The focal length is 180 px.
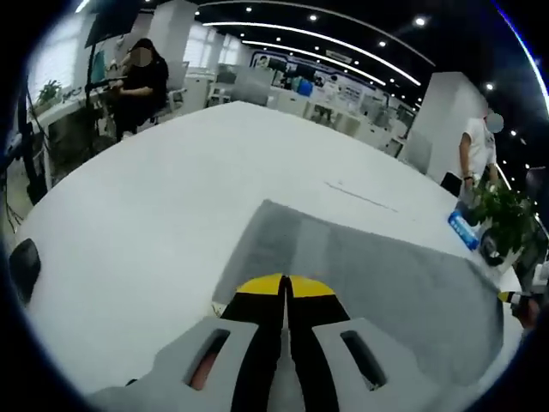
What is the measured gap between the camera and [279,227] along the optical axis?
0.22 metres

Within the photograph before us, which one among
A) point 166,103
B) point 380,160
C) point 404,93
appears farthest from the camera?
point 404,93

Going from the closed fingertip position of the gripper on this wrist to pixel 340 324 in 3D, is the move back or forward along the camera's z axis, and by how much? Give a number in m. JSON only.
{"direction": "back", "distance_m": 0.066}

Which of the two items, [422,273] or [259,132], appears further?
[259,132]

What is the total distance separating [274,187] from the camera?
292 mm

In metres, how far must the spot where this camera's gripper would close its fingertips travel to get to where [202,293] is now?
0.07

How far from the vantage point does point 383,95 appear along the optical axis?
4.45 metres

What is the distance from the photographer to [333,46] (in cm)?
395.2

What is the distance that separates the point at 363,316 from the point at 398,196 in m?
0.39

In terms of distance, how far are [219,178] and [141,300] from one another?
20.5 centimetres

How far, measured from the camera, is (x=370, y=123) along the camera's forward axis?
2.39 meters

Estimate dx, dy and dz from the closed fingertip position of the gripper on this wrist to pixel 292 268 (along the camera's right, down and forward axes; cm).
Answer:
(1.4, 2.4, 5.8)

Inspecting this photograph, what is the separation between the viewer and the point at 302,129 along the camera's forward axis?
66.4 centimetres

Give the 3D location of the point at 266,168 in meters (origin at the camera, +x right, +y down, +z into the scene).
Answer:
(-0.030, -0.054, 0.334)

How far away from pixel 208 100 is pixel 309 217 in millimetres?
2666

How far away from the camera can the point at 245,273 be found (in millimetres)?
163

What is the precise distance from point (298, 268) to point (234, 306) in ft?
0.39

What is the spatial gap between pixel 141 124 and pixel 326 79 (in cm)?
523.8

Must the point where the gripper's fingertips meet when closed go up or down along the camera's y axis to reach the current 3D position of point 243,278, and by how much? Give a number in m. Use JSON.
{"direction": "down", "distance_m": 0.025}

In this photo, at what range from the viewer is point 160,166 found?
250mm

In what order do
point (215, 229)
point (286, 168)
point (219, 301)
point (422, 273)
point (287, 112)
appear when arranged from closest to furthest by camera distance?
point (219, 301), point (215, 229), point (422, 273), point (286, 168), point (287, 112)

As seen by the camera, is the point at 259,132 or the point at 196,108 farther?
the point at 196,108

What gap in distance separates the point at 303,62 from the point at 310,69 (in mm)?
454

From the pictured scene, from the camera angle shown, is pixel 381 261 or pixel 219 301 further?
pixel 381 261

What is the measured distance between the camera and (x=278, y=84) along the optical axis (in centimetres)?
477.3

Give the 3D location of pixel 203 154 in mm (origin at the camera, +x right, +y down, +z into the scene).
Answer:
(-148, -81, 314)

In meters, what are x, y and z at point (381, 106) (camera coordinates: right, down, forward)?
(1.801, -1.657, 2.657)
